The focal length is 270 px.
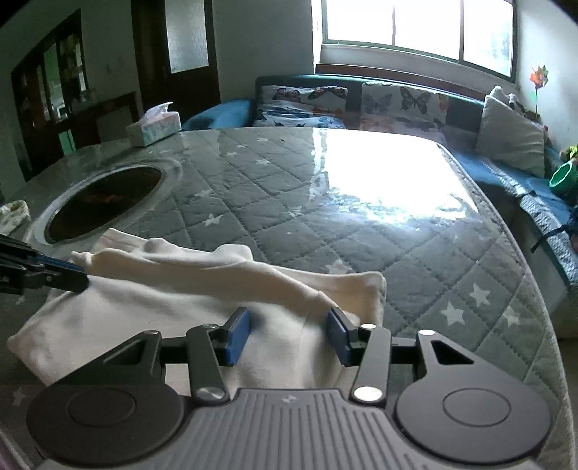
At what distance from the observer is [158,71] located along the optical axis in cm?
195.9

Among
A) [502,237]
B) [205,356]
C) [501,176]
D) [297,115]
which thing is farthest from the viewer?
[297,115]

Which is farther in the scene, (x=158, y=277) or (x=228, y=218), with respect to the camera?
(x=228, y=218)

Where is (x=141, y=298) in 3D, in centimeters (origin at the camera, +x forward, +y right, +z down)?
(16.4, -10.3, 3.3)

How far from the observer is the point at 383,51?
1853 mm

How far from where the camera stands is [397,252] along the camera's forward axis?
0.768 feet

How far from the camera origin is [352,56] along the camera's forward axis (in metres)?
1.948

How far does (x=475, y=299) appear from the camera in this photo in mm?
185

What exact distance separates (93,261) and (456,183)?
476 mm

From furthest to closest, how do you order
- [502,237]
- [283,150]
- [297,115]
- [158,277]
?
[297,115] > [283,150] > [502,237] > [158,277]

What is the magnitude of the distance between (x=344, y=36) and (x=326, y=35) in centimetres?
17.3

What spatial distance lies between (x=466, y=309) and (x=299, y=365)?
0.145 m

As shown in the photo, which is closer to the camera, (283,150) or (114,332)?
(114,332)

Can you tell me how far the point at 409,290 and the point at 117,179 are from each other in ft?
1.656

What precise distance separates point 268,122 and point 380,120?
2.382ft

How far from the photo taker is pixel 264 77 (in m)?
1.679

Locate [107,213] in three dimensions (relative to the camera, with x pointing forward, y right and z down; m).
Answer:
(0.325, -0.265, -0.054)

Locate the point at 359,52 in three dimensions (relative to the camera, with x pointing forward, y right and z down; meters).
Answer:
(1.919, 0.645, -1.828)

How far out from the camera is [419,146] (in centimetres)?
47.2

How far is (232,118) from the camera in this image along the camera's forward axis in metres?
1.452

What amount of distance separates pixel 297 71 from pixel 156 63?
4.740 feet

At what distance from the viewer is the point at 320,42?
6.232ft

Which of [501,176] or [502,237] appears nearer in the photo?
[502,237]
